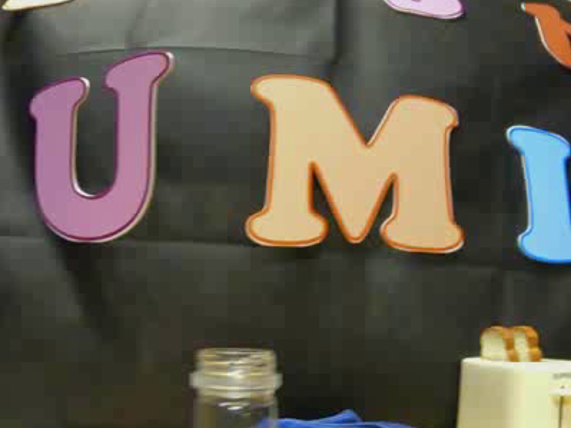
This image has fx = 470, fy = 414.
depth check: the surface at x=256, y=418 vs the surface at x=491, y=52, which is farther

the surface at x=491, y=52

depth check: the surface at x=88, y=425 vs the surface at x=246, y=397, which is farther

the surface at x=88, y=425

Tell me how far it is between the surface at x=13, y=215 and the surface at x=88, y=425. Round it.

15 inches

